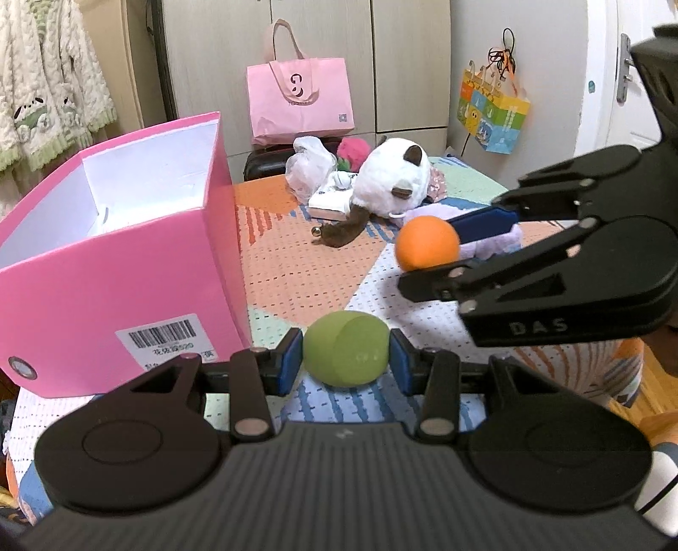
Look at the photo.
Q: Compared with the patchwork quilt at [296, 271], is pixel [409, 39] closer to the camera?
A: No.
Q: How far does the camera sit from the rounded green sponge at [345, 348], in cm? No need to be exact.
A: Maybe 13 cm.
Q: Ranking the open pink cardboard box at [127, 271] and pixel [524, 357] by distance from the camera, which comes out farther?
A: It's pixel [524, 357].
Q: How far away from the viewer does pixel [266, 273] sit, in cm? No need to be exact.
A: The camera is 25 cm from pixel [266, 273].
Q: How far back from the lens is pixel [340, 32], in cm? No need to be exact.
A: Close to 85 cm.
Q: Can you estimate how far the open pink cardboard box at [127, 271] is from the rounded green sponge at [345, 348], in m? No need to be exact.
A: Close to 0.10 m.
